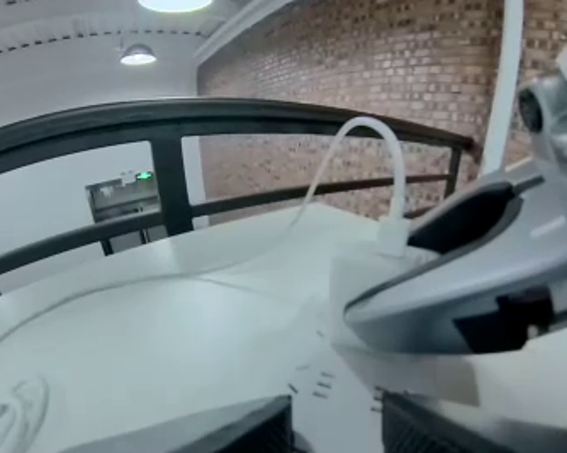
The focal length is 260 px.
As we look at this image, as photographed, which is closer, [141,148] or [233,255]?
[233,255]

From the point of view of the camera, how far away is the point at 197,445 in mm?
51

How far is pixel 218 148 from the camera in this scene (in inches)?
168.08

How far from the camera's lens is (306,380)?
0.12m

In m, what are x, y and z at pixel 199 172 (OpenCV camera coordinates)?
(-1.652, -1.085, 5.061)

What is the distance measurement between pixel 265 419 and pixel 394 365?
90 mm

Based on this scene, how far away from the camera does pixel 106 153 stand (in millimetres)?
4108

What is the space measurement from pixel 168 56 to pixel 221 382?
18.276 feet

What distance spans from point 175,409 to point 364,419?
0.10 m

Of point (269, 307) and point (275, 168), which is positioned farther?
point (275, 168)

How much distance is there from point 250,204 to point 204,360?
53.7 cm

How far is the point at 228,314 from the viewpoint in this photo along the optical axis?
0.21 meters

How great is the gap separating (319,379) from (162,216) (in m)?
0.52

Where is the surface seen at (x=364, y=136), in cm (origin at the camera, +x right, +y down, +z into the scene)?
(25.8, -30.5, 81.3)

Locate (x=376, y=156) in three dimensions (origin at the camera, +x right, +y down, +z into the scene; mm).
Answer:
(692, -552, 1880)

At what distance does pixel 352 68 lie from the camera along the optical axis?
6.208 feet

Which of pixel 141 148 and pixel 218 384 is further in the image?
pixel 141 148

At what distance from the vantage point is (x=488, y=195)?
0.315 feet

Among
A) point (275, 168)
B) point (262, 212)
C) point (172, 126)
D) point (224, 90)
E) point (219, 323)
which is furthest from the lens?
point (224, 90)

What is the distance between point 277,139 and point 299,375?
2953 mm

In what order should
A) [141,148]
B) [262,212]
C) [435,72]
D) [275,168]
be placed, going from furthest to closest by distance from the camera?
[141,148], [262,212], [275,168], [435,72]

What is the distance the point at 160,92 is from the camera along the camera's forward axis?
14.229 ft

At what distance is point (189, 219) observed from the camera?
0.56 metres
